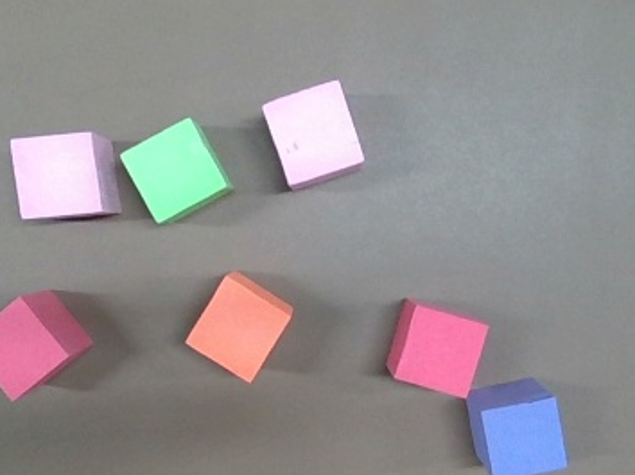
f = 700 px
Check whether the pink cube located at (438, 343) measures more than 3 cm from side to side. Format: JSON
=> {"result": true}
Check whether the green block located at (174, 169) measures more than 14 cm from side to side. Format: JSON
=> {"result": false}
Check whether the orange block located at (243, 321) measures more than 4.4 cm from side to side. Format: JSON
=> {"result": true}
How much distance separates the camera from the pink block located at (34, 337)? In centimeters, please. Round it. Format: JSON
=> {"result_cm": 54}
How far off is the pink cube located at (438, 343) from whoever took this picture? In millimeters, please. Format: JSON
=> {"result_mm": 531}
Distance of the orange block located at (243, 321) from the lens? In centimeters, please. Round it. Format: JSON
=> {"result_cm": 53}
